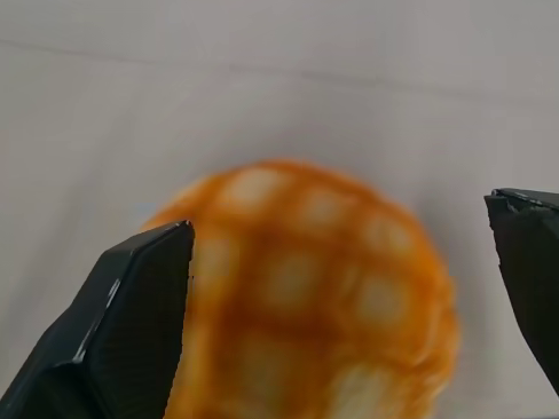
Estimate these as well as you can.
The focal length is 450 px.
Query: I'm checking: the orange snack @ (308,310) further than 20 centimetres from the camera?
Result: nope
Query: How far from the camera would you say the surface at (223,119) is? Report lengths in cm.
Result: Roughly 19.1 centimetres from the viewpoint.
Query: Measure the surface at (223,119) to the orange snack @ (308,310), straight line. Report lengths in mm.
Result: Somewhere around 113 millimetres.
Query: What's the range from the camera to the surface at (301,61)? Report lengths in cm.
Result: Somewhere near 19.5 centimetres.
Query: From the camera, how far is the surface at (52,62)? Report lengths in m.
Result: Roughly 0.207 metres from the viewpoint.
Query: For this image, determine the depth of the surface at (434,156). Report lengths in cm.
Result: It's roughly 17.2 centimetres from the lens.
